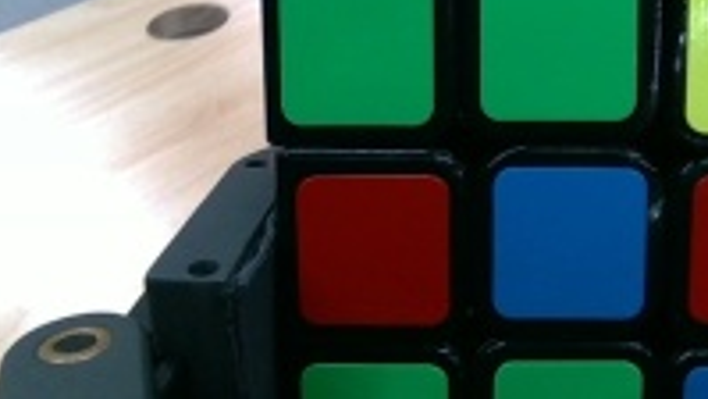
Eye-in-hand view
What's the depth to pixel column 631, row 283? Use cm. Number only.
7.3
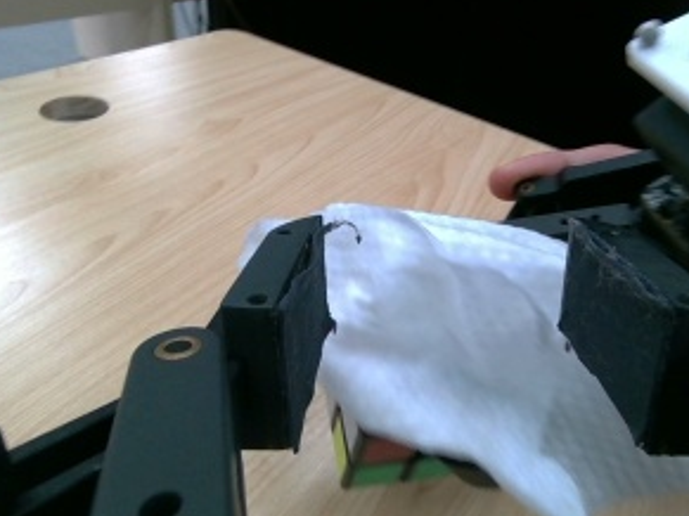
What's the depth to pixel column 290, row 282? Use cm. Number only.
8.3
